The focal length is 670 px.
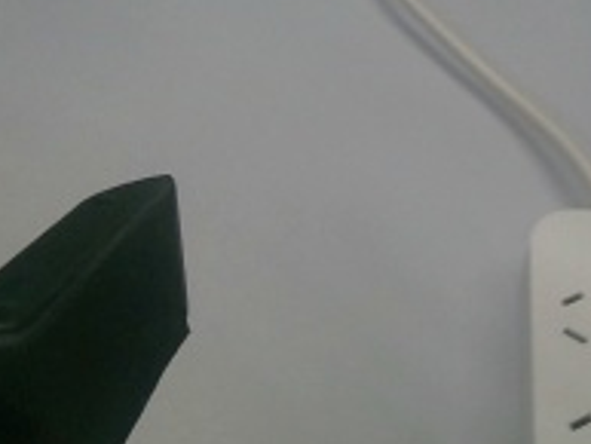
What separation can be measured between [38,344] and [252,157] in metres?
0.262

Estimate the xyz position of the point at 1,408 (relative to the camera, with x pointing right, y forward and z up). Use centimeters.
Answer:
(-2.6, 6.6, -1.7)

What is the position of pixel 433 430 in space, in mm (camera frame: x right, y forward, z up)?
(48, 229, -71)

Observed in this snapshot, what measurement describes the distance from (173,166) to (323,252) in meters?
0.093

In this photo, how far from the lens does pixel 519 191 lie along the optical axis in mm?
284

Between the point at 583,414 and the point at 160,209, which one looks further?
the point at 583,414

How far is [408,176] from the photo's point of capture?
300 millimetres

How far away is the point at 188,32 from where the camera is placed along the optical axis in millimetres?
396

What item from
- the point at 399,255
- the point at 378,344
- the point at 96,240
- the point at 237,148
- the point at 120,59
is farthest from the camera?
the point at 120,59

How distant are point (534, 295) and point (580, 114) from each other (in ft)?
0.421

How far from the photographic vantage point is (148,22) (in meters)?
0.408

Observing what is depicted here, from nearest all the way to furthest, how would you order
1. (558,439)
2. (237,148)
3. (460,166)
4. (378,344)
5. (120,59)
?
(558,439), (378,344), (460,166), (237,148), (120,59)

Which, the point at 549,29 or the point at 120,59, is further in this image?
the point at 120,59

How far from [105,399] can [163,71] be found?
0.319 metres

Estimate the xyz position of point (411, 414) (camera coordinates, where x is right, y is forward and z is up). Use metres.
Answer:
(0.041, 0.234, -0.067)

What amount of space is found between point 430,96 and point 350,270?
0.110m

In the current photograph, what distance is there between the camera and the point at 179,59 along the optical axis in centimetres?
38.2

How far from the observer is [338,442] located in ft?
0.766

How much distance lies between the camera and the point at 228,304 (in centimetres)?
27.5

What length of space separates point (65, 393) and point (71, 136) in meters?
0.304

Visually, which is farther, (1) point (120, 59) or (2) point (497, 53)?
(1) point (120, 59)

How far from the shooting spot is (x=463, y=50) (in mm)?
326

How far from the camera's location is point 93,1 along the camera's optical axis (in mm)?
434
